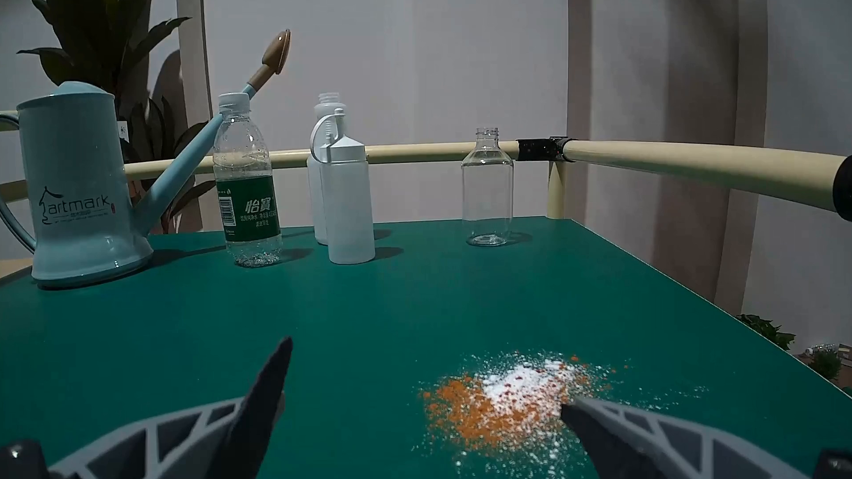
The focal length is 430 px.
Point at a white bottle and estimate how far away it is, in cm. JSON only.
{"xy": [345, 174], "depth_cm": 43.7}
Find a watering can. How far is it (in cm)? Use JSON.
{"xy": [89, 239], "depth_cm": 43.1}
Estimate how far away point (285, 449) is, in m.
0.18
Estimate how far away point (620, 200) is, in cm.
170.2
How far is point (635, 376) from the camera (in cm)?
22.7
